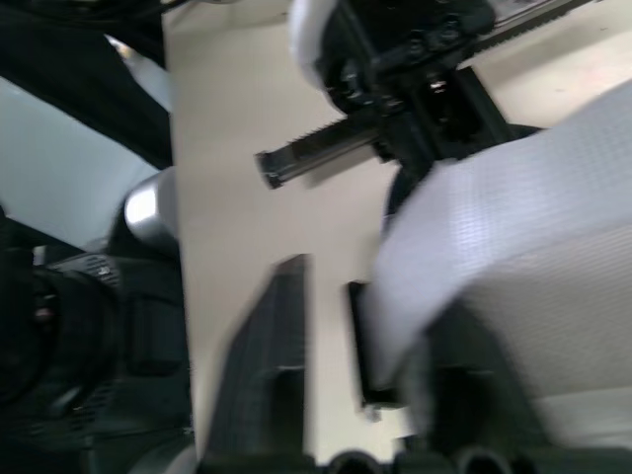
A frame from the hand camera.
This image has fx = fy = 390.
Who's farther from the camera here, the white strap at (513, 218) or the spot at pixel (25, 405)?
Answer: the spot at pixel (25, 405)
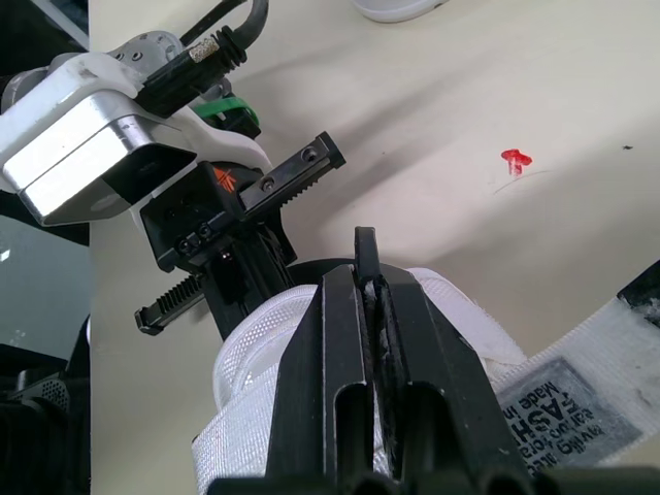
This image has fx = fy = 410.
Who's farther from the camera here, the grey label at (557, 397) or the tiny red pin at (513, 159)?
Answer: the tiny red pin
